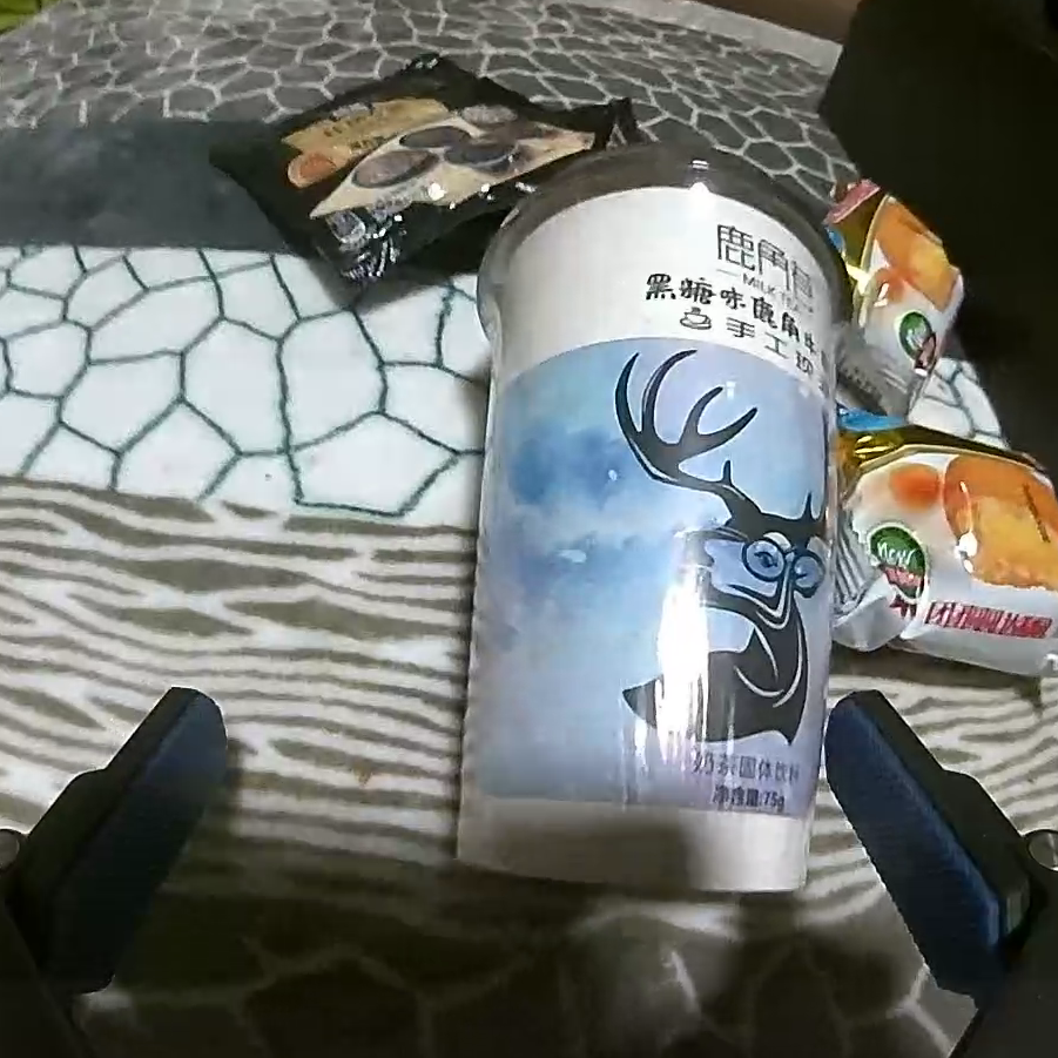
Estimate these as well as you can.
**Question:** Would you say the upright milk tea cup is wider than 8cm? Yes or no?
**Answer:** No

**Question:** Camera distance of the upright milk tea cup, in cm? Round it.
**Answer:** ~10cm

